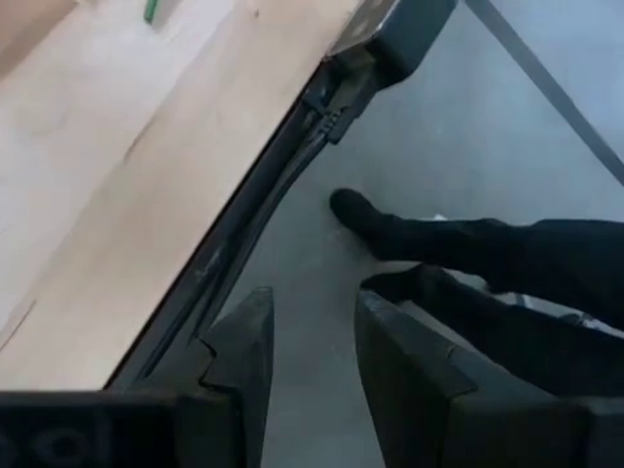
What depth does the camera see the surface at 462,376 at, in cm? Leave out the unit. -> 7
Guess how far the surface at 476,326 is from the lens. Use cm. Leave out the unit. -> 94
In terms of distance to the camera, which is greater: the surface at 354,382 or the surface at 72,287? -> surface at 354,382
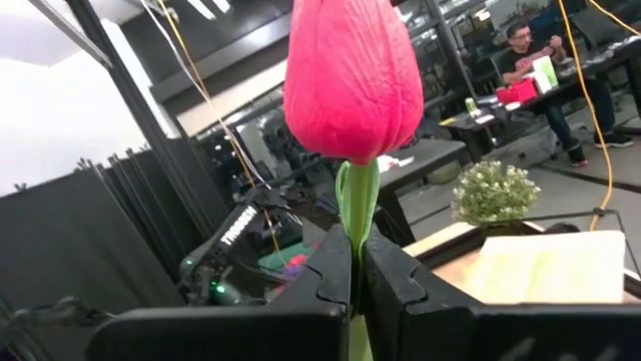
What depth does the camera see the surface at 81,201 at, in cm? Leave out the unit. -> 219
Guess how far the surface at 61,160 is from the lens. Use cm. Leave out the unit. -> 236
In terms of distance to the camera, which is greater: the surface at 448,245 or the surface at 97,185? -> surface at 97,185
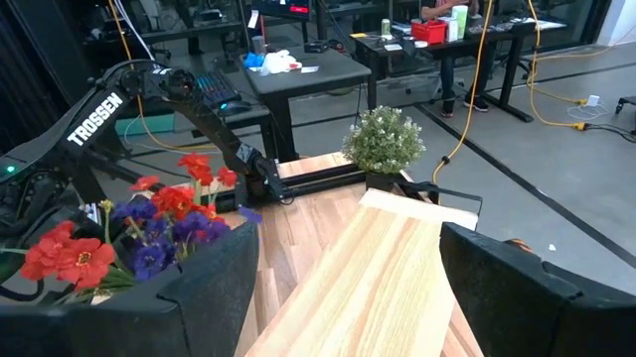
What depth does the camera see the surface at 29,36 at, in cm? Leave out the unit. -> 206
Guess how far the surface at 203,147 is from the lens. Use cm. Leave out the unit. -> 283
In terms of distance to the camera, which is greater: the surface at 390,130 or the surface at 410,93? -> surface at 410,93
